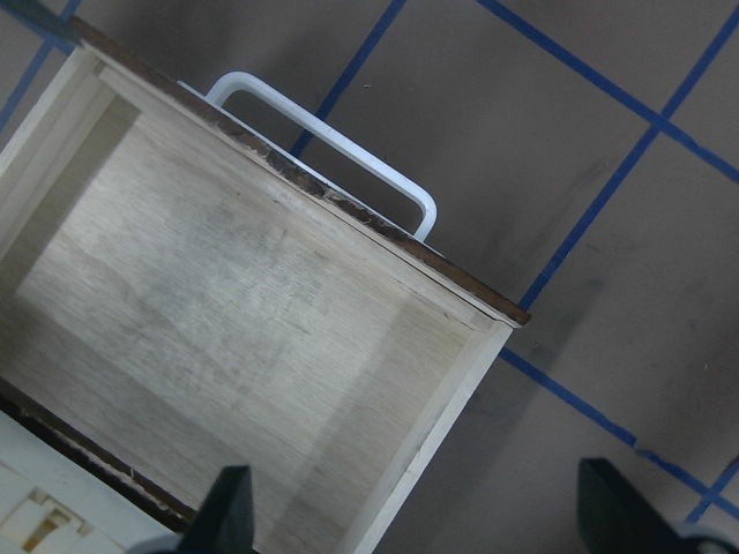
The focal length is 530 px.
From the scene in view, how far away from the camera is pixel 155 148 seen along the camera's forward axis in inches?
14.89

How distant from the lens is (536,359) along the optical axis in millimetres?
482

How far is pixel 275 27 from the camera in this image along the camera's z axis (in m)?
0.472

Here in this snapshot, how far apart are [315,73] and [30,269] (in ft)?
0.907

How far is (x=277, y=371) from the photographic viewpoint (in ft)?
1.237

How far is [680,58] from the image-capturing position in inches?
18.02

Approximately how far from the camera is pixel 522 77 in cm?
46.5

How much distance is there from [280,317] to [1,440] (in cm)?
17.2

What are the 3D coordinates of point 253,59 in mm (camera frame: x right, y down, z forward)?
(-110, -191, 475)

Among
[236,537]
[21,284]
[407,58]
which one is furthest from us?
[407,58]

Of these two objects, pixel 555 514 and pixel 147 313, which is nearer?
pixel 147 313

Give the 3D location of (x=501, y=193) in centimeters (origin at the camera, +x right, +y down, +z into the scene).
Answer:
(11.1, -7.1, 47.3)

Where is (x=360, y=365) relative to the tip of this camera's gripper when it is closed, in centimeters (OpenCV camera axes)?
(-2.2, 0.5, 21.9)

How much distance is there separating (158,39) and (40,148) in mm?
191

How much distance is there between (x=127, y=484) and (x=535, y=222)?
0.368m

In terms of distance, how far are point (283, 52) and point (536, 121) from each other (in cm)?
23.1

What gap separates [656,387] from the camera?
1.569ft

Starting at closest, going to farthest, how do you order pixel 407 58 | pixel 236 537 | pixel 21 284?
pixel 236 537 < pixel 21 284 < pixel 407 58

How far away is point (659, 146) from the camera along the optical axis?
1.520 ft

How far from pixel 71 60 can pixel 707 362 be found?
546mm

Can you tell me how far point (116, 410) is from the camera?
0.374 meters

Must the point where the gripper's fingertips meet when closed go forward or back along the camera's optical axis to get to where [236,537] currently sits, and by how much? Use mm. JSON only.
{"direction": "back", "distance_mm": 32}

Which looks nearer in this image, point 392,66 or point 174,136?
point 174,136

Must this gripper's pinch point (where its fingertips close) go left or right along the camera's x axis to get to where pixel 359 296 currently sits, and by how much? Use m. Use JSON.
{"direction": "left", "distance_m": 0.023}

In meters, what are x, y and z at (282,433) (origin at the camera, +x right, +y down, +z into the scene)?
(-0.066, 0.113, 0.376)

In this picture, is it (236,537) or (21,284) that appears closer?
(236,537)

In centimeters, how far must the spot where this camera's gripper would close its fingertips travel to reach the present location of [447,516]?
38.0
